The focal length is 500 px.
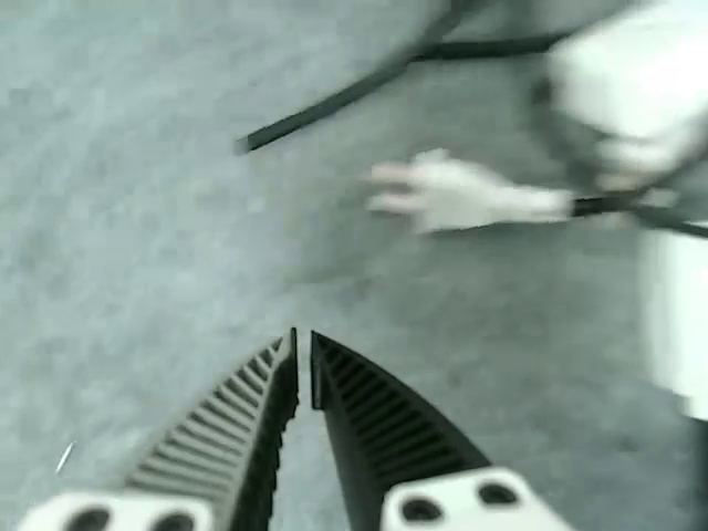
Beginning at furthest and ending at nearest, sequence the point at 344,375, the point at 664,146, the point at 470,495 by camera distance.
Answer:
1. the point at 664,146
2. the point at 344,375
3. the point at 470,495

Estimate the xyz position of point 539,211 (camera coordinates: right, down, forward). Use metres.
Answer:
(0.051, -0.015, 0.136)

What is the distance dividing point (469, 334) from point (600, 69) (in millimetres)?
83

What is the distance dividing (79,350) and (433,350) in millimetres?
115

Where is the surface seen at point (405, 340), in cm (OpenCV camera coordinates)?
(1.7, 2.4, 15.9)

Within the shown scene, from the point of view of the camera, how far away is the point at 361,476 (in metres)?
0.083

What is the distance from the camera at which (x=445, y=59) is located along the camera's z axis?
0.157 m

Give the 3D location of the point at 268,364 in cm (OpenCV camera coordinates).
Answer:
(-1.8, 2.2, 11.0)

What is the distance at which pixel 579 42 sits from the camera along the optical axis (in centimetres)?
14.0

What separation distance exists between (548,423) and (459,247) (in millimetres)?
62

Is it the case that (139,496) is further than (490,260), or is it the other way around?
(490,260)

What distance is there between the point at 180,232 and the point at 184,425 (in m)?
0.084

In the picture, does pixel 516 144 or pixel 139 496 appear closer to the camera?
pixel 139 496

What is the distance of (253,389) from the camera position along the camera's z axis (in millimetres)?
102

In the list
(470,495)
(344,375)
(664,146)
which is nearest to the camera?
(470,495)

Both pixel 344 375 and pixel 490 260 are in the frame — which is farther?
pixel 490 260

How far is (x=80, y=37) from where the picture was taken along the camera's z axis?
6.38 inches

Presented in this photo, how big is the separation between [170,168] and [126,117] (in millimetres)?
22

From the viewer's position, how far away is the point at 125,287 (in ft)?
0.532

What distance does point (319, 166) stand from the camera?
6.28 inches

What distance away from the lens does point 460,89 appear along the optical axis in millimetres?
157

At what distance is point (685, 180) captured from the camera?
156mm
